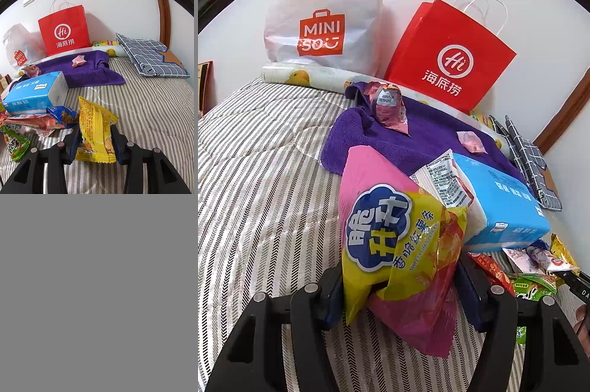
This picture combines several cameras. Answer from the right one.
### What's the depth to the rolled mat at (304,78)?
0.258 metres or so.

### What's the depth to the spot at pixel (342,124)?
0.165 metres or so.

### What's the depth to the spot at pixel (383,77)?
0.422 metres or so.

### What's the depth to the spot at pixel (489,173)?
0.167 metres or so.

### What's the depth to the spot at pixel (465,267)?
0.085 metres or so.

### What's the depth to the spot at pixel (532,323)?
0.050 metres or so.

